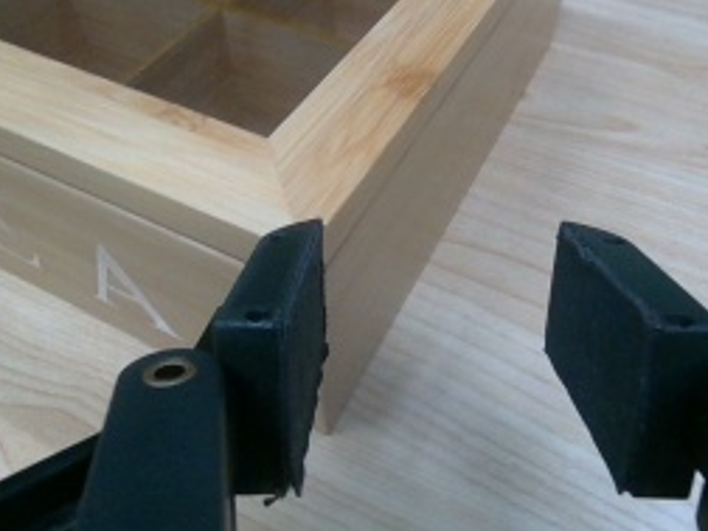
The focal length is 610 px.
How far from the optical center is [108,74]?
0.797 ft

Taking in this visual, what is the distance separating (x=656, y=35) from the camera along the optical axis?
0.306m

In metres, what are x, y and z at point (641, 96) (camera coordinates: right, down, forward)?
(0.135, -0.079, 0.276)

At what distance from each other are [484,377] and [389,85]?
99mm

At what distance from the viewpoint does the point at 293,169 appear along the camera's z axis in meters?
0.117

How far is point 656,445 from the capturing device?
7.8 cm

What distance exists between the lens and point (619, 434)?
8.1cm

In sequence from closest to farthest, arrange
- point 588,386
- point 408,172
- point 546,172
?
point 588,386 < point 408,172 < point 546,172

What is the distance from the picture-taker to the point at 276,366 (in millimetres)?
75

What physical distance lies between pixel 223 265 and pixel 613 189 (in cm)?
17.8

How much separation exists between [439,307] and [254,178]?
4.31 inches

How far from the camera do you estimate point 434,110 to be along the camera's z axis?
160 millimetres

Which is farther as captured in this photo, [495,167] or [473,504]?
[495,167]

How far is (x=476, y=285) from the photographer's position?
214mm

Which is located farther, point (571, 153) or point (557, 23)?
point (557, 23)

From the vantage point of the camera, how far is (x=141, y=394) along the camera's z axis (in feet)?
0.224

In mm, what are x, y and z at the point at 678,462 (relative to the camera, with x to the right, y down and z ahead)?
(42, 26, 78)

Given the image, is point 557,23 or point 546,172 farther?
point 557,23

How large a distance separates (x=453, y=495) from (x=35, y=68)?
0.507 ft

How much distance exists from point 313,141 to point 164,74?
0.076m

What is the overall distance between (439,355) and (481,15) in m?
0.104

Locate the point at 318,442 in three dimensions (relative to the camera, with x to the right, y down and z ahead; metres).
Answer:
(-0.010, 0.052, 0.181)

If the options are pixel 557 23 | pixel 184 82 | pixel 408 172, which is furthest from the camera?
pixel 557 23
